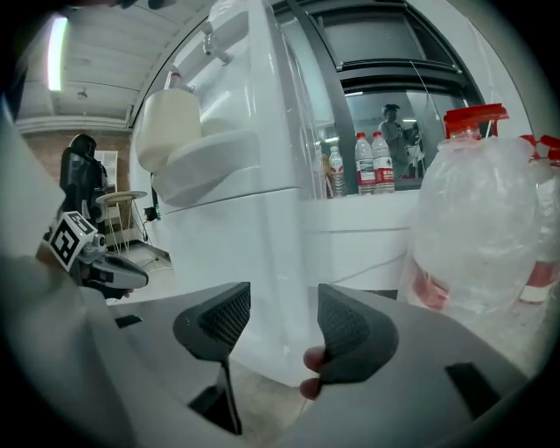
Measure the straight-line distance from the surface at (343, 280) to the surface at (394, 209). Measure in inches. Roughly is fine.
10 in
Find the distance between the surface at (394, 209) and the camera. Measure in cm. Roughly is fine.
29 cm
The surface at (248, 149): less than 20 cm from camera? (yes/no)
yes
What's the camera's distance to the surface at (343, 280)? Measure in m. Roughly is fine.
0.37 m
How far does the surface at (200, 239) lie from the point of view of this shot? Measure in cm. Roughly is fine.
16 cm
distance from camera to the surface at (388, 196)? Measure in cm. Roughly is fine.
30 cm
